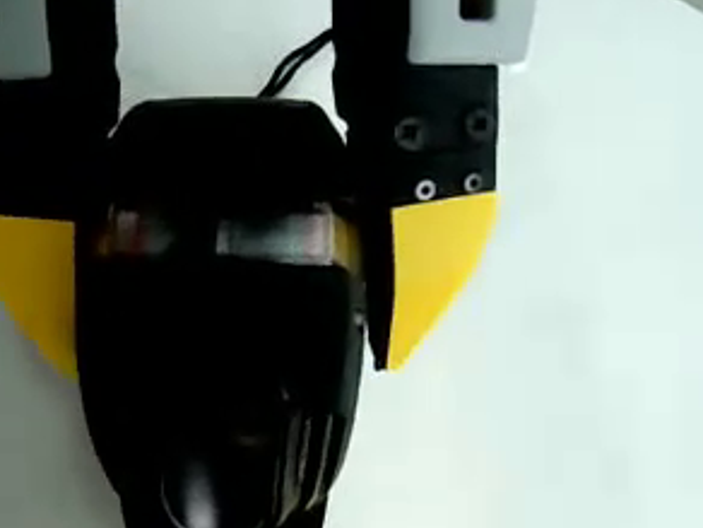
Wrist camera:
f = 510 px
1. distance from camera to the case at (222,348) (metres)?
Around 0.066 metres.
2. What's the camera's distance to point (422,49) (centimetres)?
Around 7.2 centimetres.
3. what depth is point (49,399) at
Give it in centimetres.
Around 12.5 centimetres.
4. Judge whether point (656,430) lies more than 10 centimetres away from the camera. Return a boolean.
True
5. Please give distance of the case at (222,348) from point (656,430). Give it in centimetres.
Around 16.9 centimetres.
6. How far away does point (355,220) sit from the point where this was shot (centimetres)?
Around 7.8 centimetres.
